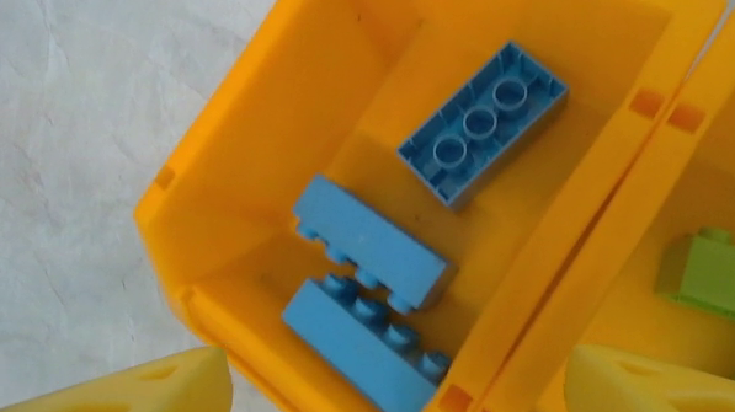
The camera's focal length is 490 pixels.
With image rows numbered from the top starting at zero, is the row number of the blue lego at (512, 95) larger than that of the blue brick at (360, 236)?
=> No
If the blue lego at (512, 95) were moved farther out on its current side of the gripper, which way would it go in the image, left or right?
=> Right
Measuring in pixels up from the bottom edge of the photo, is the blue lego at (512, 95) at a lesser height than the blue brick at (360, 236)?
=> No
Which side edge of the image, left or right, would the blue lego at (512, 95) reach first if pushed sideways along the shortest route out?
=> Right
